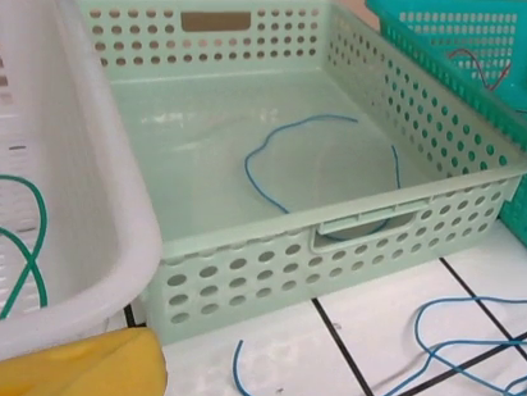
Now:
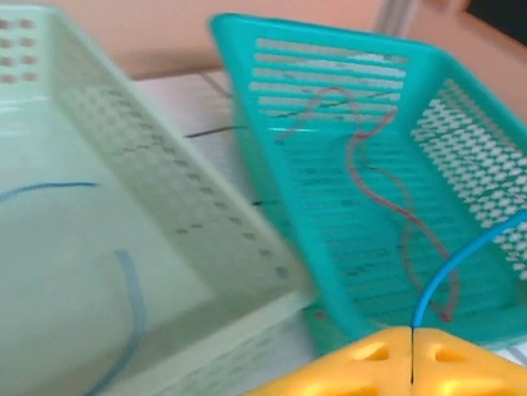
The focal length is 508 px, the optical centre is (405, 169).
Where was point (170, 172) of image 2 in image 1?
[416, 101]
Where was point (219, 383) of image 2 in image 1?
[455, 239]
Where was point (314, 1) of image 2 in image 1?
hidden
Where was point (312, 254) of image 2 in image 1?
out of view
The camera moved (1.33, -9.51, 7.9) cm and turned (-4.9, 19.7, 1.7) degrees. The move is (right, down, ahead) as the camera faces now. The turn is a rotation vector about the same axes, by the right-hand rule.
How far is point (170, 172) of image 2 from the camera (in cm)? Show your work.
Match in image 1: (416, 101)
Lens distortion: small
Corrected for the turn = (416, 101) rotated by (4.9, -19.7, -1.7) degrees = (231, 53)
Disparity in y = 53 − 172 = -119 px
Pixels from centre = 53 − 169 = -116 px
Depth = (focal length × move down − pixels from centre × move ahead) / disparity = (508 × (-9.51) − (-116) × 7.9) / (-119) = (-4831.08 − (-916.4)) / (-119) = -3914.68 / (-119) = 32.9 cm
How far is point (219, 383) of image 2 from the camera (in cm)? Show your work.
Match in image 1: (455, 239)
Lens distortion: small
Corrected for the turn = (455, 239) rotated by (4.9, -19.7, -1.7) degrees = (279, 197)
Disparity in y = 197 − 383 = -186 px
Pixels from centre = 197 − 169 = 28 px
Depth = (focal length × move down − pixels from centre × move ahead) / disparity = (508 × (-9.51) − 28 × 7.9) / (-186) = (-4831.08 − 221.2) / (-186) = -5052.28 / (-186) = 27.2 cm
